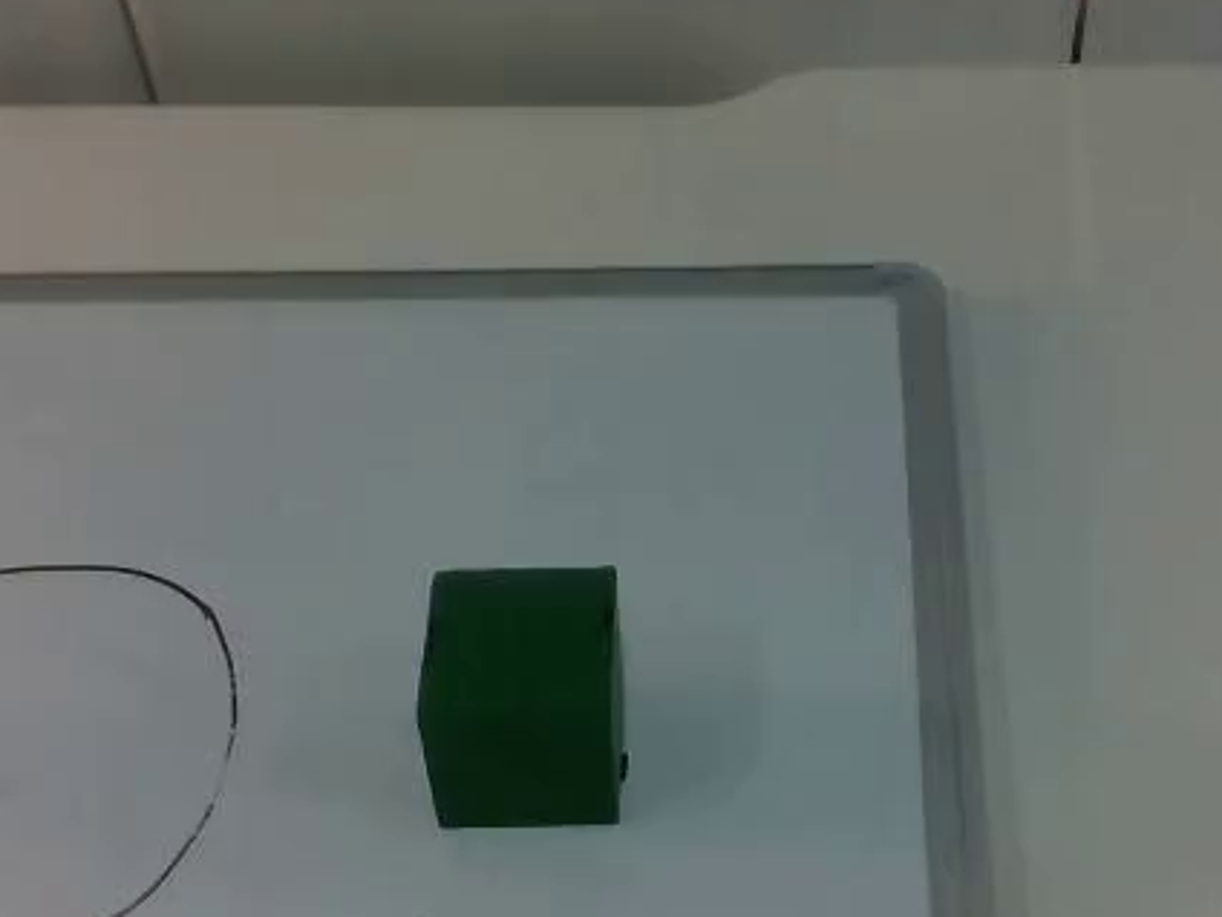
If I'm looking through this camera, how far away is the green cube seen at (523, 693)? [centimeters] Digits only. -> 44.0
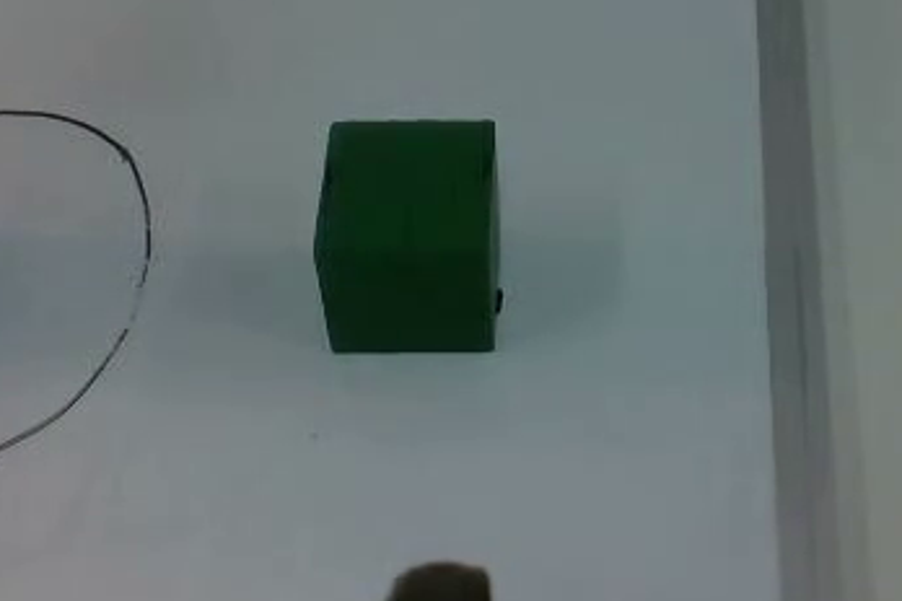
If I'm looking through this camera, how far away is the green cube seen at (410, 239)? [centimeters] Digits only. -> 43.8
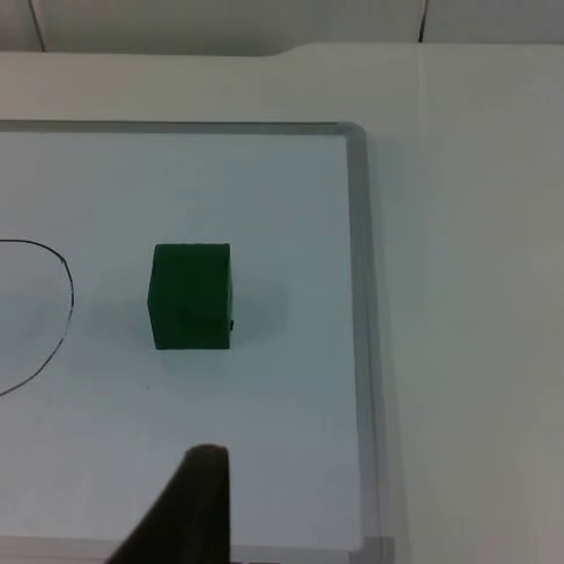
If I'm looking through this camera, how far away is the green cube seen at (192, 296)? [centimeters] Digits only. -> 43.8
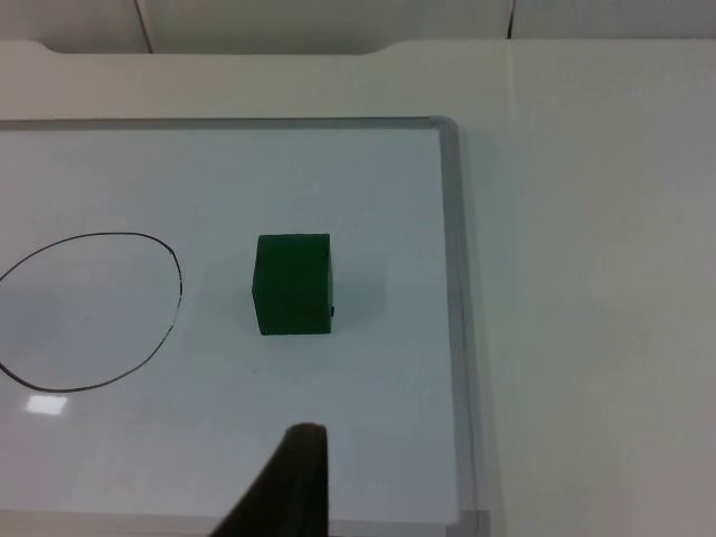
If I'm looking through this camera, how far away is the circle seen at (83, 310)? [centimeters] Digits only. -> 49.8
